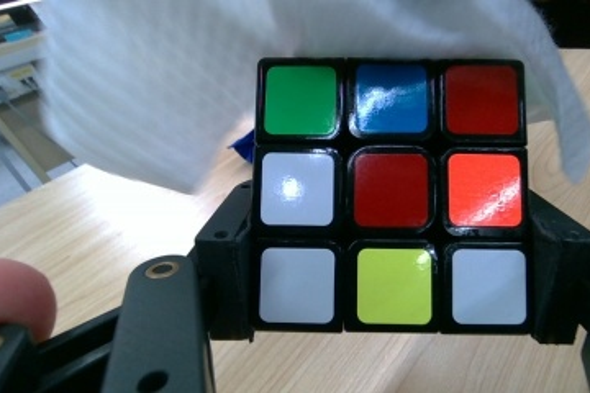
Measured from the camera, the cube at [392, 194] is 8.3 centimetres away.
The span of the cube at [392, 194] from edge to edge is 6.3 centimetres.
